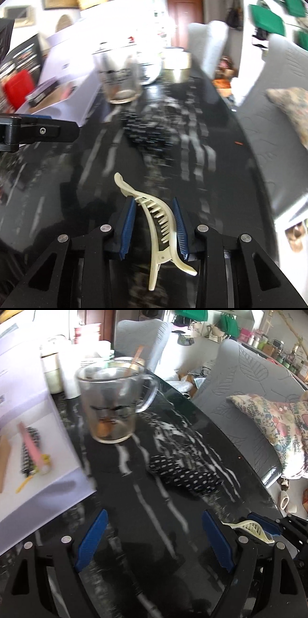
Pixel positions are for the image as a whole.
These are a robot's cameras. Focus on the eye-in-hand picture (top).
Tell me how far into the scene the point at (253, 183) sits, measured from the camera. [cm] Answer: 13.3 cm
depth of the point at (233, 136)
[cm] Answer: 18.3 cm
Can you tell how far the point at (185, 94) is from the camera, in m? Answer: 0.272 m
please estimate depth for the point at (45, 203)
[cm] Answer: 13.7 cm
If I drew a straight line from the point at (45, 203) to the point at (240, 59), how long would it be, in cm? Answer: 219.8 cm
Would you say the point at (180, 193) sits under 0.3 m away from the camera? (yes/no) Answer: Yes
